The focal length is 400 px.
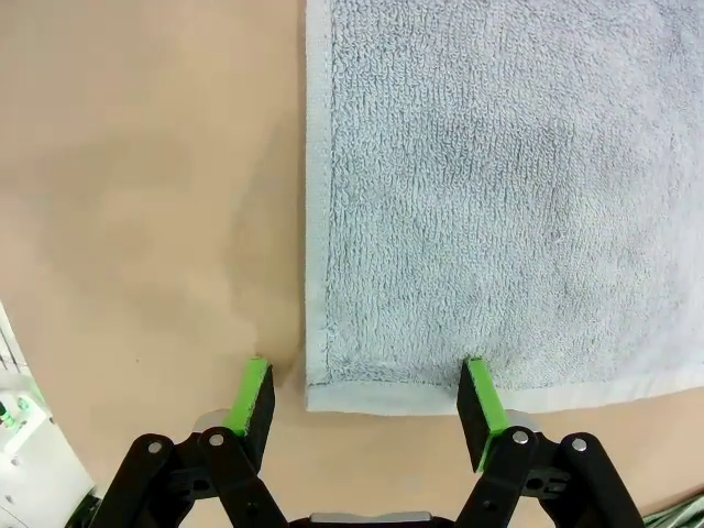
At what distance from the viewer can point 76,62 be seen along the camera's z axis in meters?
0.100

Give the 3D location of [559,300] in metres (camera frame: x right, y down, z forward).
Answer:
(0.078, 0.011, 0.137)

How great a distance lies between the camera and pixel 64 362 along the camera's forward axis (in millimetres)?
155

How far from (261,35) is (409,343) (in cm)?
11.6

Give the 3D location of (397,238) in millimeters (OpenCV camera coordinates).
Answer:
(14, -11, 127)

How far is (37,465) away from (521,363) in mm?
480

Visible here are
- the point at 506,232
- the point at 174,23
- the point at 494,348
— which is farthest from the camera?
the point at 494,348

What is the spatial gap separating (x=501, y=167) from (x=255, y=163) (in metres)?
0.076

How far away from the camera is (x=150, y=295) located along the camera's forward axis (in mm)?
138

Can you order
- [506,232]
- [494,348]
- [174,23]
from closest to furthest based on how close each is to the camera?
[174,23]
[506,232]
[494,348]

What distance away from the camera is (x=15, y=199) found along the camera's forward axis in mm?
120

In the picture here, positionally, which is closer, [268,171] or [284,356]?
[268,171]

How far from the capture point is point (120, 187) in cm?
12.0

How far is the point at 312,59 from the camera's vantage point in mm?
104

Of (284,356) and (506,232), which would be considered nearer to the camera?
(506,232)

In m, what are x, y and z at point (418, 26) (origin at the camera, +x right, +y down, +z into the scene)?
(0.019, -0.071, 0.099)

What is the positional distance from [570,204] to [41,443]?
0.520 meters

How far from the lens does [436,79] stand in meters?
0.106

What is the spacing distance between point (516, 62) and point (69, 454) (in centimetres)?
53.1

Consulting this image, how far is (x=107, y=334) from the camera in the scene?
14.7cm

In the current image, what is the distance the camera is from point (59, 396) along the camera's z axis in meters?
0.166

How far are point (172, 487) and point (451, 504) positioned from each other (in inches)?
6.50

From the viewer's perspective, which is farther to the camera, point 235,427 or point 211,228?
point 211,228
